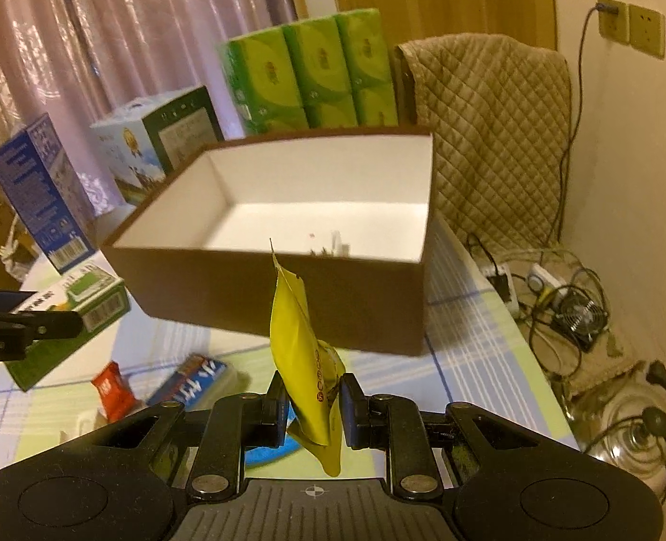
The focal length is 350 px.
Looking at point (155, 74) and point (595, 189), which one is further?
point (155, 74)

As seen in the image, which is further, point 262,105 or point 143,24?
point 143,24

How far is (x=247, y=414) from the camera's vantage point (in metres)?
0.08

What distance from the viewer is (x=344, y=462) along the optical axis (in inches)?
9.82

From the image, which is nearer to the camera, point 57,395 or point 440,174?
point 57,395

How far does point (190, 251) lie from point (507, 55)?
2.259 ft

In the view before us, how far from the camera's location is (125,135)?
0.48m

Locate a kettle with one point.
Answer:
(634, 437)

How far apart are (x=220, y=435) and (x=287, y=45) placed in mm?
502

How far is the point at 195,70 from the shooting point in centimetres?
123.9

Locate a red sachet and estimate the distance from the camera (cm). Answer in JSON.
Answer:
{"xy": [112, 389], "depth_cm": 30.9}

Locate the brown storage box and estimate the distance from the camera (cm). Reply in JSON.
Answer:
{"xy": [362, 301], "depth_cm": 27.5}

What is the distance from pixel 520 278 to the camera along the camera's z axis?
0.76 metres

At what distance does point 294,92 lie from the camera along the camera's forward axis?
467mm

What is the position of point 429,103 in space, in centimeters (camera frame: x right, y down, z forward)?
(18.0, -31.1, 59.6)

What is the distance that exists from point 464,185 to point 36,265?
3.112 feet

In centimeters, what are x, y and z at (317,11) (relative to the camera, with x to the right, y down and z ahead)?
(-2.9, -63.5, 70.5)

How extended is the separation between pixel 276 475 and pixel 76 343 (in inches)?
7.19

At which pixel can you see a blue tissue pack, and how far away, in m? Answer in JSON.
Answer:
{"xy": [196, 378], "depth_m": 0.291}

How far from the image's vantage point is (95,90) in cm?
109.1

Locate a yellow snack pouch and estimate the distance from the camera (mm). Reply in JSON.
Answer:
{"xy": [303, 347], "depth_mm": 112}

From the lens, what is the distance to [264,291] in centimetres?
30.0
